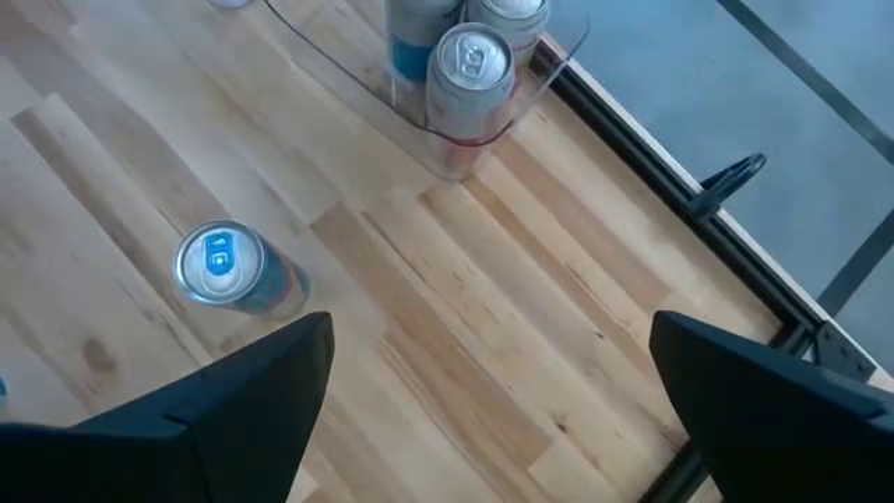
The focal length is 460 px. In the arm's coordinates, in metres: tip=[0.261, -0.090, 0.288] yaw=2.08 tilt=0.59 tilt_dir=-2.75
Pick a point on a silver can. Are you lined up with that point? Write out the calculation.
Silver can: at (470, 62)
Spot straight below the gripper: (442, 349)
Offset right in the image: about 0.012 m
Offset up in the image: about 0.196 m
Image right, in the arm's axes = (cos(yaw), sin(yaw)) = (cos(2.08), sin(2.08)) = (-0.487, 0.873)
Image up, in the arm's axes = (-sin(yaw), cos(yaw)) = (-0.873, -0.487)
Move = offset right * image right + offset up * image up = 0.012 * (-0.487, 0.873) + 0.196 * (-0.873, -0.487) = (-0.177, -0.085) m
Goal = tip + move = (0.261, -0.090) + (-0.177, -0.085) = (0.084, -0.175) m
Distance to move = sqrt((-0.177)^2 + (-0.085)^2) = 0.196 m
Lined up (within 0.02 m)? 0.196 >= 0.02, so no
